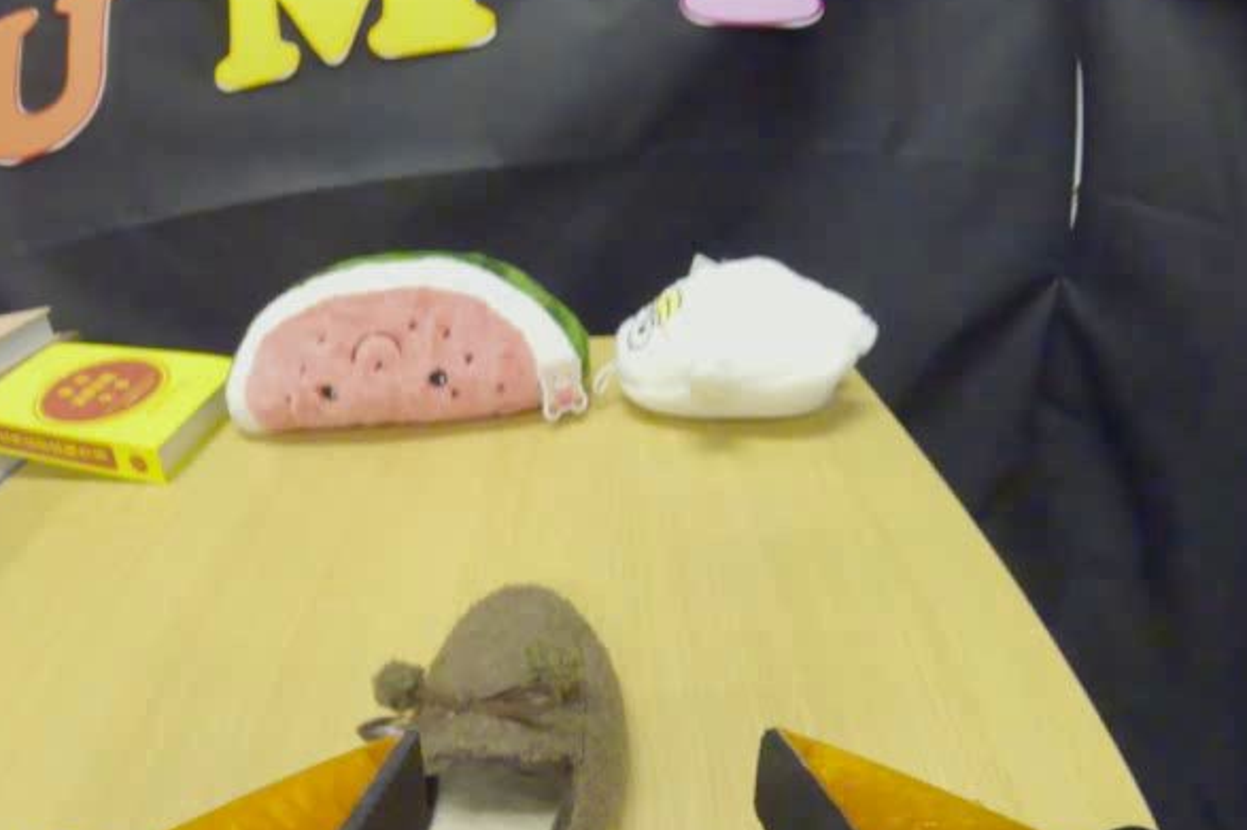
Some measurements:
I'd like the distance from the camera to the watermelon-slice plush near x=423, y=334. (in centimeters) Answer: 50.5 cm
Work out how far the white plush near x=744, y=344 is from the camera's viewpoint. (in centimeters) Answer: 48.5 cm
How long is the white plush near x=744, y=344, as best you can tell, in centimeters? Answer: 20.0 cm
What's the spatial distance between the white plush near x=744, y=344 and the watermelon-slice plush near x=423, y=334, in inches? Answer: 9.5 in
